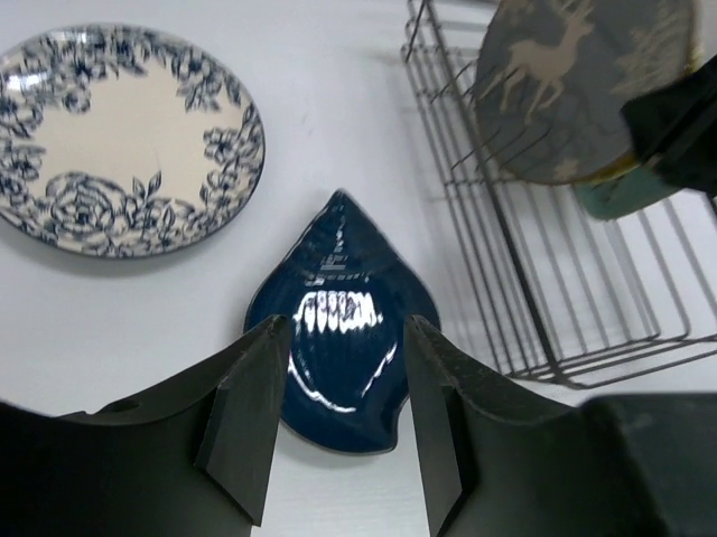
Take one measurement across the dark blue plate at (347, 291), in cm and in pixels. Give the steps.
Real size ≈ 15.7 cm
Opposite edges: (284, 421), (406, 267)
Size in pixels = sqrt((406 - 284)^2 + (421 - 267)^2) = 196 px
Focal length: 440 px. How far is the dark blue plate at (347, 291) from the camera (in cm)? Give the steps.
Distance from the camera = focal length * real size / size in pixels = 440 * 15.7 / 196 = 35.2 cm
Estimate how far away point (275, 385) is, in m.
0.129
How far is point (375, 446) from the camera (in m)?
0.318
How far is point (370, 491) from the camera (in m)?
0.338
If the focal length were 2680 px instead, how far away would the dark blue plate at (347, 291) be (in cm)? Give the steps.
Distance from the camera = focal length * real size / size in pixels = 2680 * 15.7 / 196 = 214.7 cm
